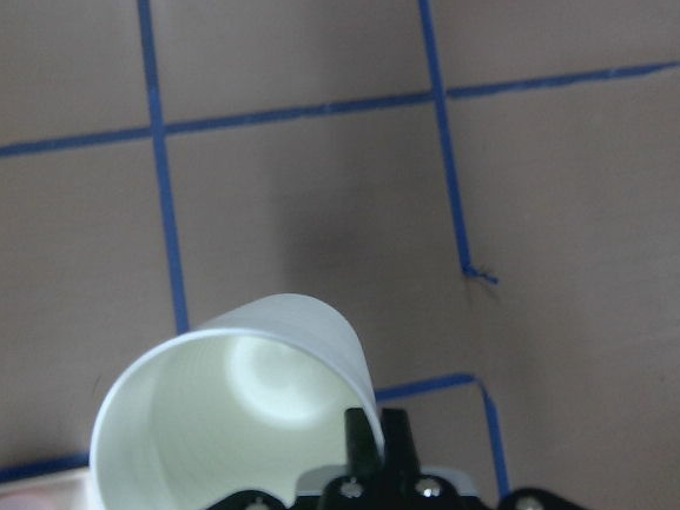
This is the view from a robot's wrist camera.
Input: Tell me how far it is between the point at (404, 159) and the point at (354, 306).
A. 13 cm B. 4 cm C. 2 cm D. 7 cm
Output: A
Input: For this image, is the camera closer to the point at (258, 236) or not, when compared with the point at (344, 373)?
A. No B. Yes
Output: A
Input: What is the true 3D distance from the point at (587, 120) to the point at (495, 19)?
A. 12 cm B. 6 cm C. 58 cm D. 27 cm
Output: A
